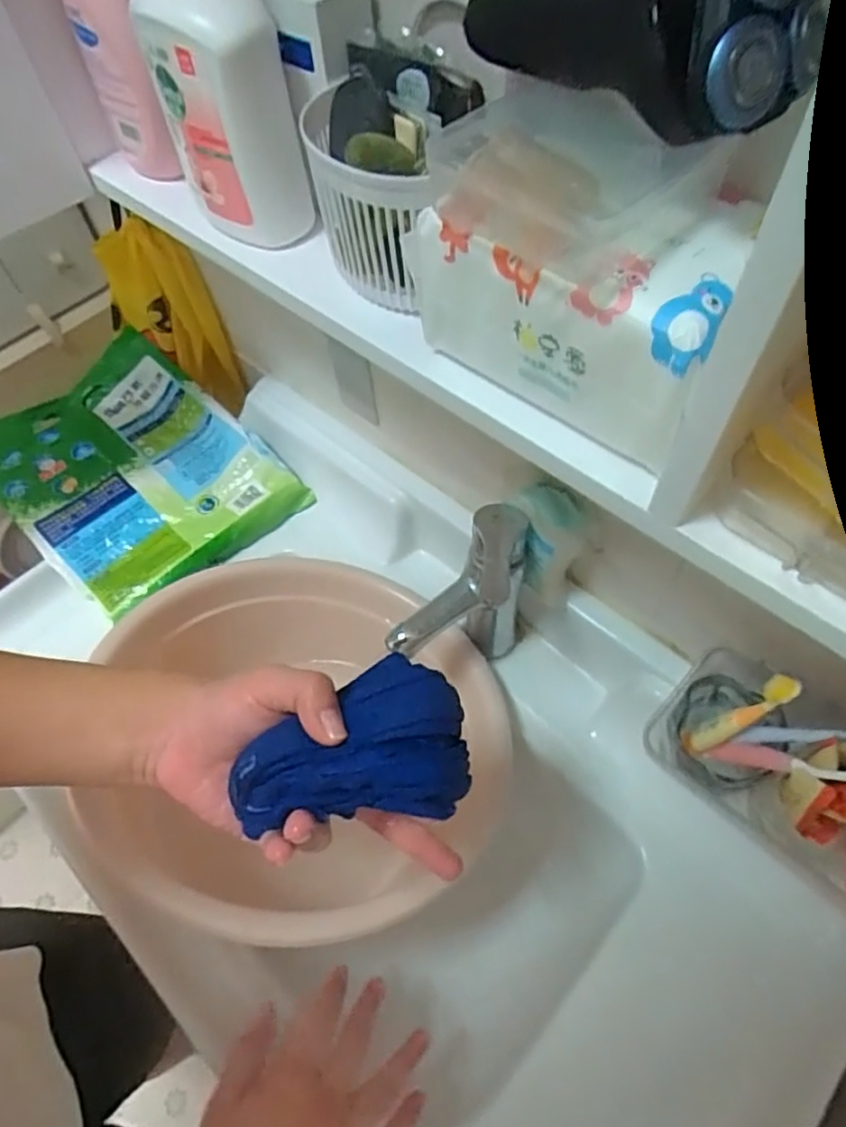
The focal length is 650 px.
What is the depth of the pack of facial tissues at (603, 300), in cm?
29.6
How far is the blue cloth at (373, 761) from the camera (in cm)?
33.5
